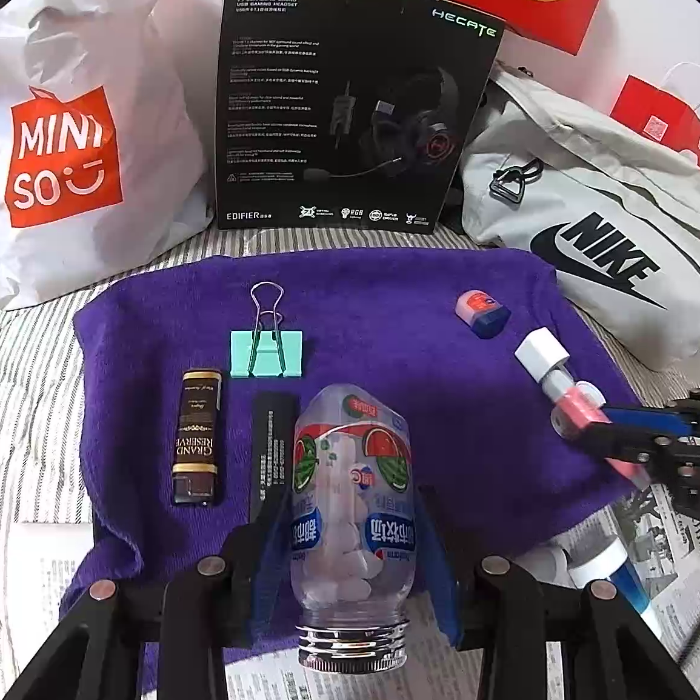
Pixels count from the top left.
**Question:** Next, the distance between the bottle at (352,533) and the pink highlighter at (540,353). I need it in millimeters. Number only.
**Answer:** 205

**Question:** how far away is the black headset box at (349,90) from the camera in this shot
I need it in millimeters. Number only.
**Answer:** 206

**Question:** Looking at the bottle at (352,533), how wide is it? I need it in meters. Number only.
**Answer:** 0.03

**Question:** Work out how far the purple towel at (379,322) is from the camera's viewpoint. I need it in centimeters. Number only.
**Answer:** 25

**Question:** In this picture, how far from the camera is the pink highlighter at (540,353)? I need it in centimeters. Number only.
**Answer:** 23

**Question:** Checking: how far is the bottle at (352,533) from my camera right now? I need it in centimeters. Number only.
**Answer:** 9

